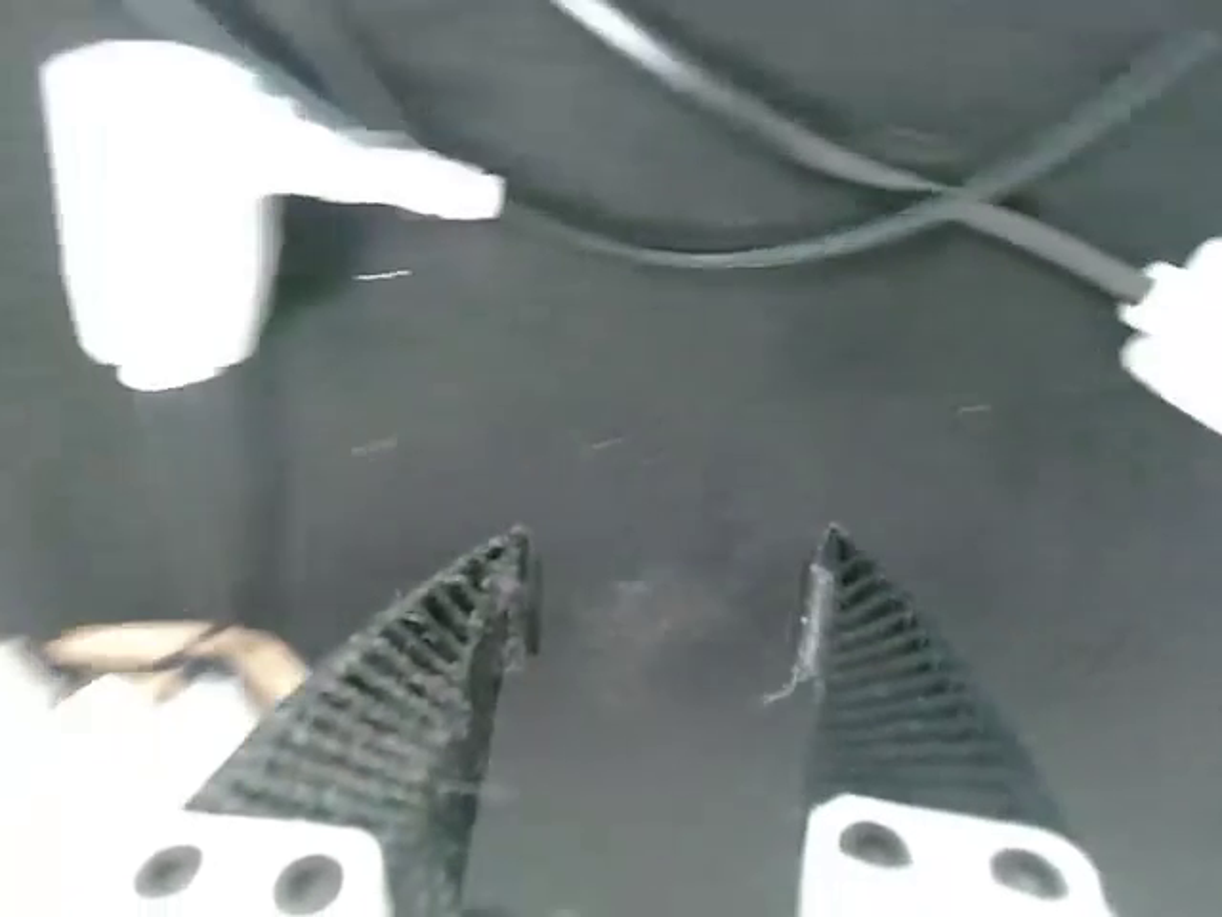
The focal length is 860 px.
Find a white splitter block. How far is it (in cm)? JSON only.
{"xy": [163, 213], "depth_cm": 15.5}
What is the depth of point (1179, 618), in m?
0.20
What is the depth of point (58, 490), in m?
0.19
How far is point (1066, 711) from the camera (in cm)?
21.4
